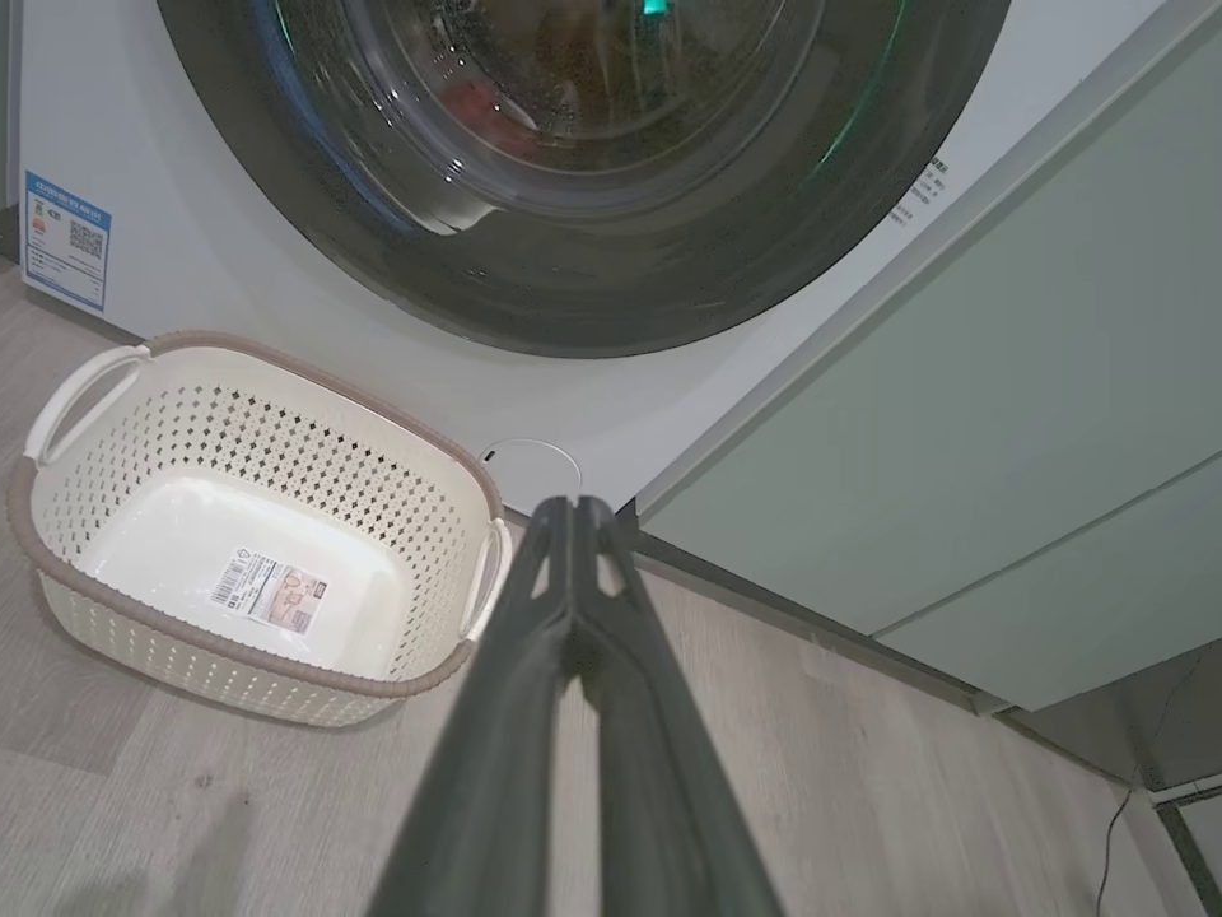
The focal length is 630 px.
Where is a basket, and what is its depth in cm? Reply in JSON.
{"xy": [262, 536], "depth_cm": 55.1}
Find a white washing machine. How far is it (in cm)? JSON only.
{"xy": [539, 205], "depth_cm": 46.5}
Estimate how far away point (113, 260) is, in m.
0.52
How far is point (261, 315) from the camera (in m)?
0.55
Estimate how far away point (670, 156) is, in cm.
44.6
